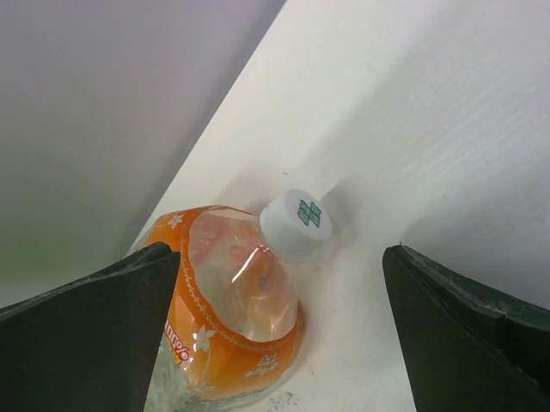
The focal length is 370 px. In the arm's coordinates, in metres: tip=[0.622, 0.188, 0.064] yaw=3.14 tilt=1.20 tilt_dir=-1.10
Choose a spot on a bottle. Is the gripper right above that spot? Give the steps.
Bottle: at (229, 341)
Where the gripper would land: (307, 250)
Error right in the picture ≈ -0.029 m
Error up in the picture ≈ -0.039 m
Picture right, in the arm's axes = (cos(yaw), sin(yaw)) = (cos(3.14), sin(3.14)) = (-1.000, 0.002)
Picture up, in the arm's axes = (-sin(yaw), cos(yaw)) = (-0.002, -1.000)
Move = error right × picture right + error up × picture up = -0.029 × (-1.000, 0.002) + (-0.039) × (-0.002, -1.000) = (0.029, 0.039) m
Target = tip + move = (0.622, 0.188) + (0.029, 0.039) = (0.651, 0.227) m
Length of the move = √(0.029² + 0.039²) = 0.049 m
Lined up (within 0.02 m)? 0.049 ≥ 0.02, so no
